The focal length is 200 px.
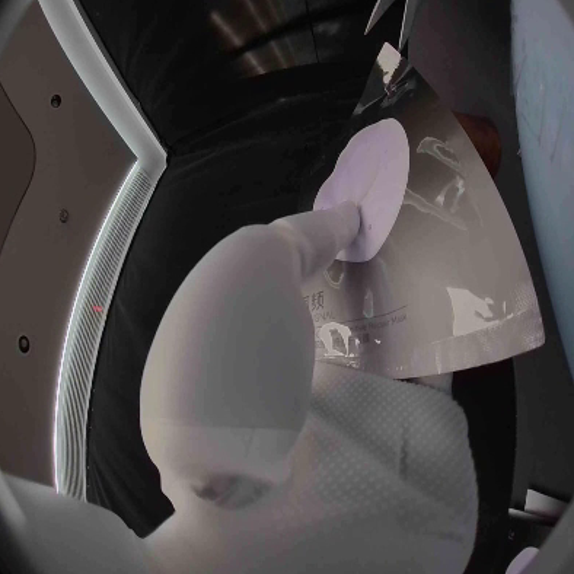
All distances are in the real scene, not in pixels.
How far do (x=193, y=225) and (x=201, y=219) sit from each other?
0.165 ft

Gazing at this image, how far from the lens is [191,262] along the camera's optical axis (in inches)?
31.56

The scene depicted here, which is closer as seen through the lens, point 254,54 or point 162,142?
point 254,54

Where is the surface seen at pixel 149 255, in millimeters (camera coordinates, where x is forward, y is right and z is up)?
(880, -714, 116)

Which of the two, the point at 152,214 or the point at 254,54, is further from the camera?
the point at 152,214

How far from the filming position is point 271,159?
2.797 ft

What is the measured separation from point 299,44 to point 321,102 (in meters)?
0.269

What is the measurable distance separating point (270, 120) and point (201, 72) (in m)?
0.432

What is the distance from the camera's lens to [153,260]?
863 millimetres

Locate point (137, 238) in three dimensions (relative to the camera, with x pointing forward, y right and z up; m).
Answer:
(0.949, -0.870, 0.207)

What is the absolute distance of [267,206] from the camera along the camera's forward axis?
0.782 m

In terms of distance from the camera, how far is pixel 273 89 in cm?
84.1

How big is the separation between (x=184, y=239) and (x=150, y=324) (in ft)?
1.129

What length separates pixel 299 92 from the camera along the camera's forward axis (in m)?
0.851

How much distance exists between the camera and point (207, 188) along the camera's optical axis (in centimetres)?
91.2

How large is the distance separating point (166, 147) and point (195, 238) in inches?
26.56

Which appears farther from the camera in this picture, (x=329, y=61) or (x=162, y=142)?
(x=162, y=142)

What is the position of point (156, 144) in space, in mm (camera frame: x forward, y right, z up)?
(950, -826, 685)

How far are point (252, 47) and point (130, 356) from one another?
4.214 feet

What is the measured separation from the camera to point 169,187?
3.305 ft

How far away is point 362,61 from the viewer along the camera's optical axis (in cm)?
68.4
